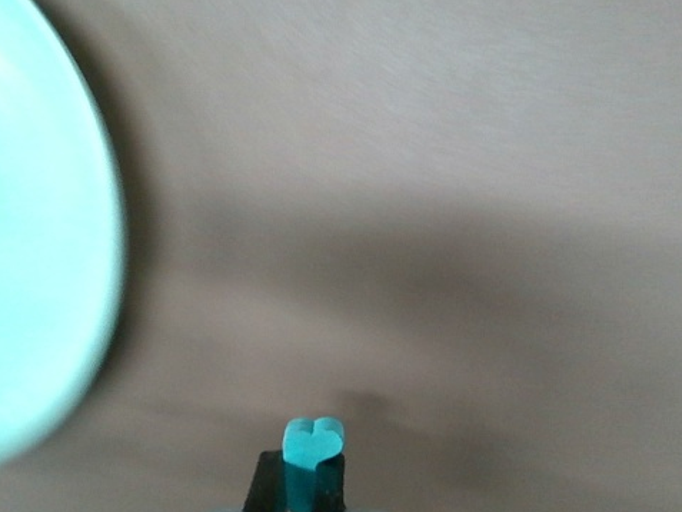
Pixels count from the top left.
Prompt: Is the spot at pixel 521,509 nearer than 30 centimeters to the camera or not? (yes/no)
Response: yes

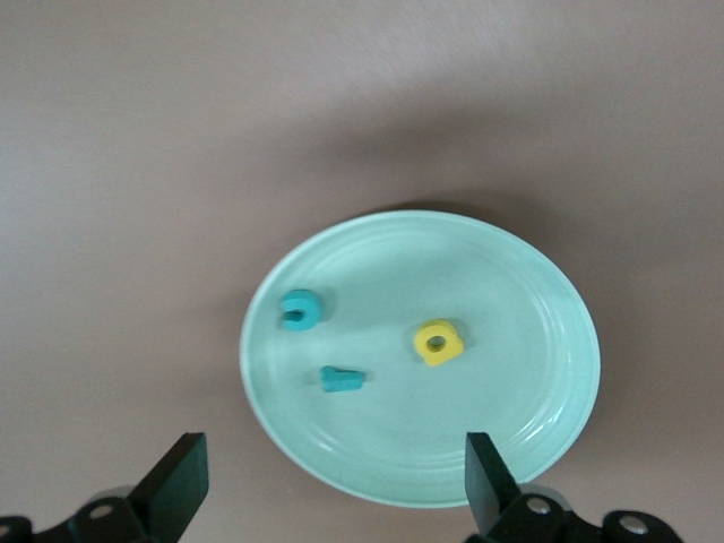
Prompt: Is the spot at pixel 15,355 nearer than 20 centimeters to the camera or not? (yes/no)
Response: no

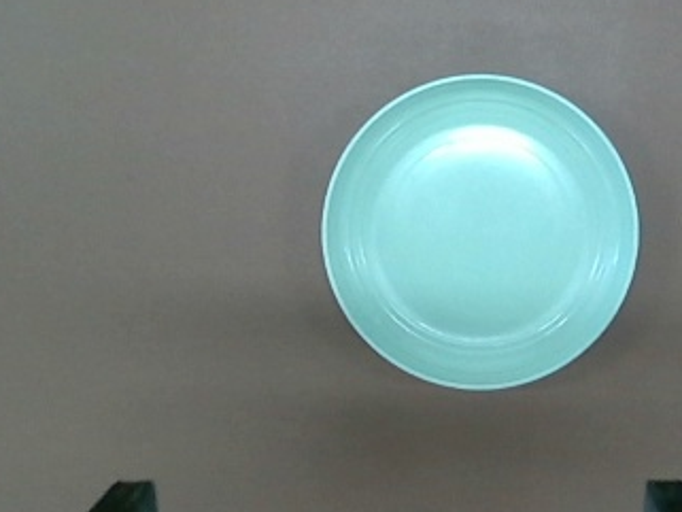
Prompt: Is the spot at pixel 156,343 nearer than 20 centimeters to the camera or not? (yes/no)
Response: no

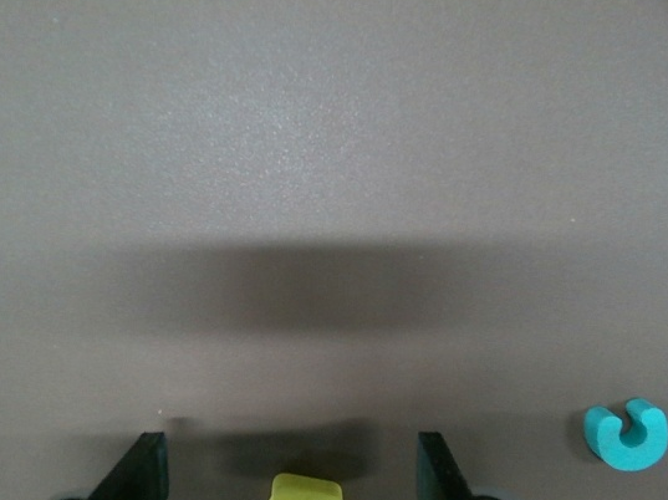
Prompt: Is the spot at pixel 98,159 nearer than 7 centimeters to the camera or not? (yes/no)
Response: no

